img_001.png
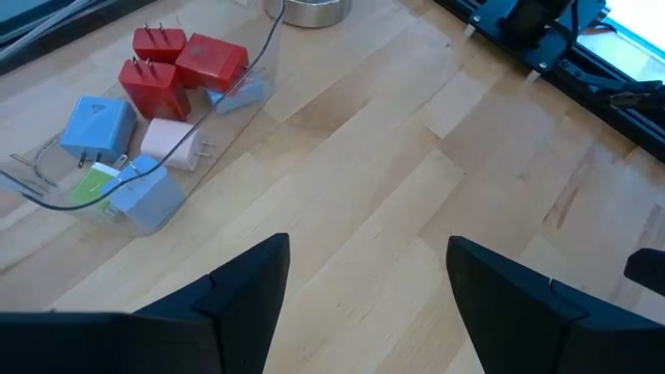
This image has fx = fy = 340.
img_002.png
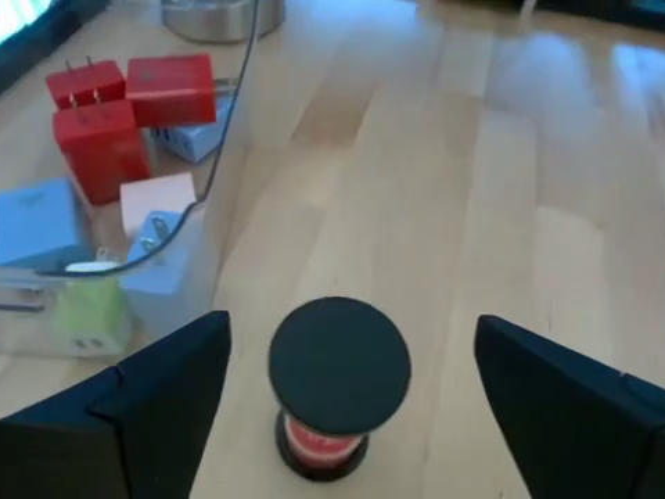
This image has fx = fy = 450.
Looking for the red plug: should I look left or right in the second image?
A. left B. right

A

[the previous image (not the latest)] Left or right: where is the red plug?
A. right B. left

B

